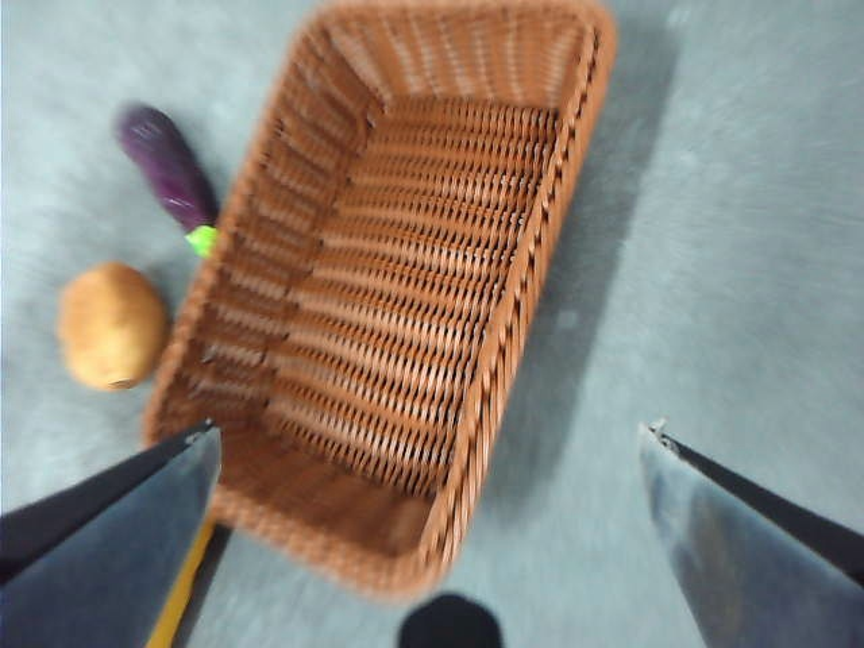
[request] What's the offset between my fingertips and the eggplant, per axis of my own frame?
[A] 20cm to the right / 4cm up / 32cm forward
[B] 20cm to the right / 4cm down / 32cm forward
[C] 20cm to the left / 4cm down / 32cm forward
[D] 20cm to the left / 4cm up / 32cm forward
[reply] D
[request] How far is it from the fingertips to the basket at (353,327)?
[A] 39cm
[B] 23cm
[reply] B
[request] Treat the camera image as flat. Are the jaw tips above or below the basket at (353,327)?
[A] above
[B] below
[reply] B
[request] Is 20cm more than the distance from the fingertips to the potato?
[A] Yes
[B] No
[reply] B
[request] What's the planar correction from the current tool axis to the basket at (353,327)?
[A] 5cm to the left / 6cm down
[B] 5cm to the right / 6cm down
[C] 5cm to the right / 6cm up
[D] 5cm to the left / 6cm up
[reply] A
